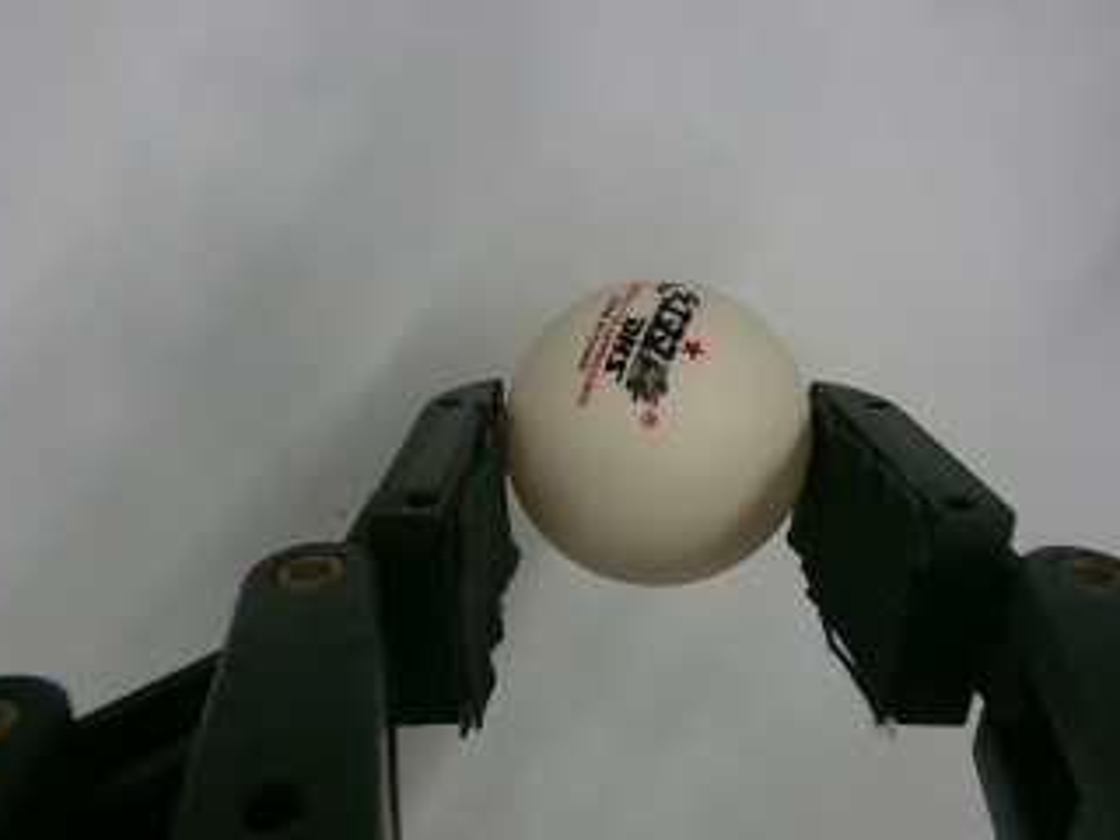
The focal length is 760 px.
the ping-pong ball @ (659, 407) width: 3.7 cm
